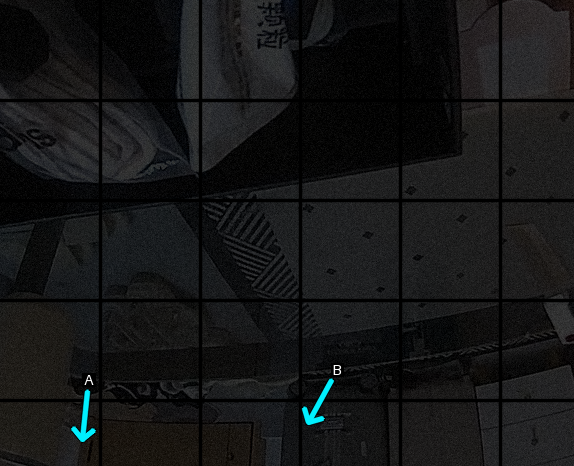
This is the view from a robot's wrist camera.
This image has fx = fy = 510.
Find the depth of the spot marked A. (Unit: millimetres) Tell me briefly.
2263 mm.

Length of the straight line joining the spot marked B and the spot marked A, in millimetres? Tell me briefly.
Looks like 1325 mm.

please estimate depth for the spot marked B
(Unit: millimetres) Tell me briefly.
It's about 1604 mm away.

